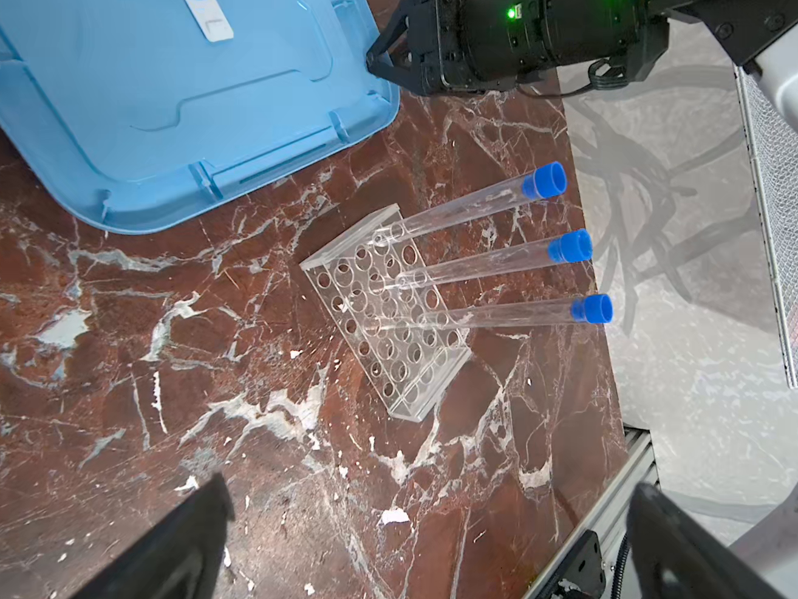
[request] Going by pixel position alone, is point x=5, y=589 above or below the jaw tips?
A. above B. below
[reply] B
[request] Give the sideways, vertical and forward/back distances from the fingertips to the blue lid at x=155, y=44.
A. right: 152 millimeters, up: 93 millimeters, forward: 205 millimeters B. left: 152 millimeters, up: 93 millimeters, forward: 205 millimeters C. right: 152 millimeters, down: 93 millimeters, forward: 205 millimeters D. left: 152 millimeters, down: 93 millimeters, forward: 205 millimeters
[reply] B
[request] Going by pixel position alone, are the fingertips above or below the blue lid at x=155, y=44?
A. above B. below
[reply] B
